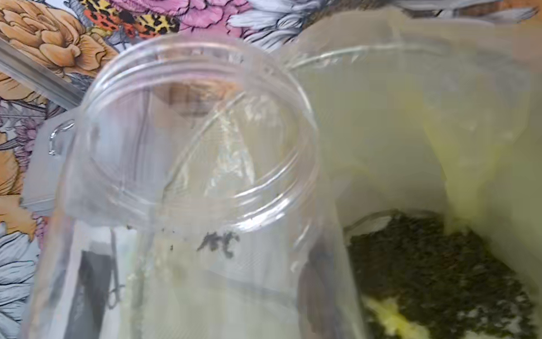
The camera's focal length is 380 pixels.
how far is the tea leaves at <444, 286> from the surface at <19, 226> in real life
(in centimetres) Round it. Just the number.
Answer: 74
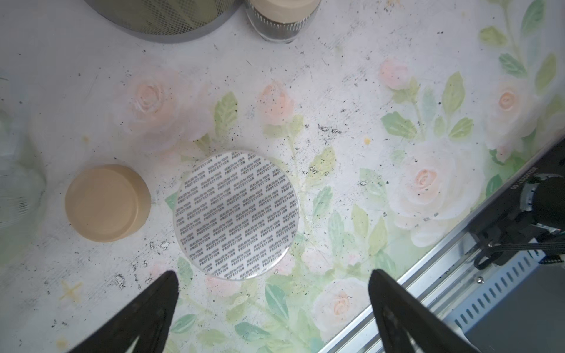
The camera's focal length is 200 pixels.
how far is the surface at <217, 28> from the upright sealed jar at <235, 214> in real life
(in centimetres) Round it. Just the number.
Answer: 22
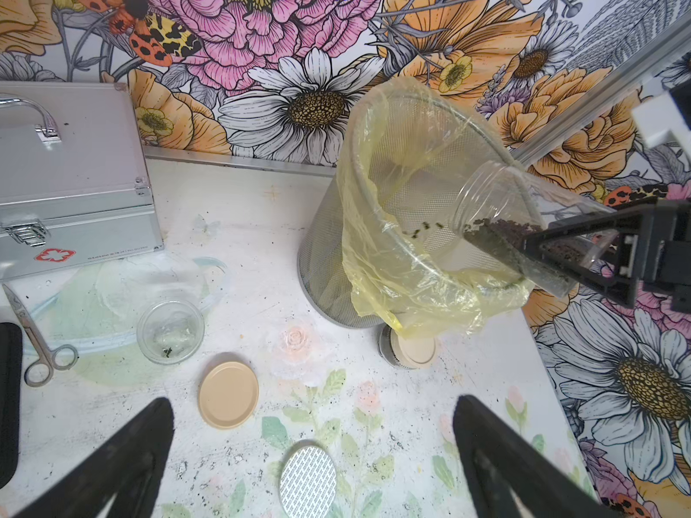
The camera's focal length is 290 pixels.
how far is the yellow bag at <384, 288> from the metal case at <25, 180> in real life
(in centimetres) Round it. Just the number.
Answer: 38
